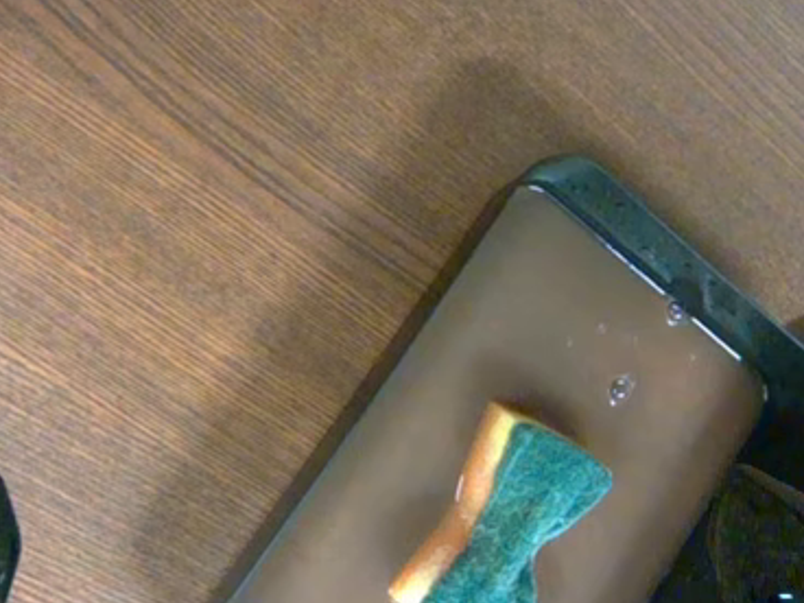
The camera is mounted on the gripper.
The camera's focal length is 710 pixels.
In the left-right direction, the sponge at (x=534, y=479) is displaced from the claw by 2.6 inches right.
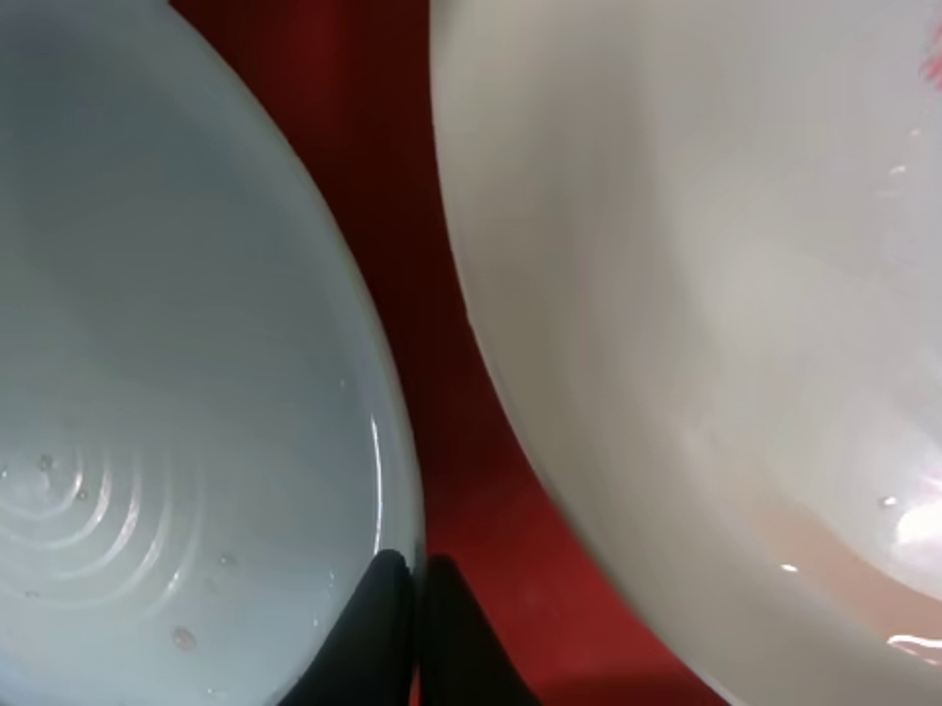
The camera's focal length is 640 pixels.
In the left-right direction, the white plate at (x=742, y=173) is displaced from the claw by 1.5 inches right.
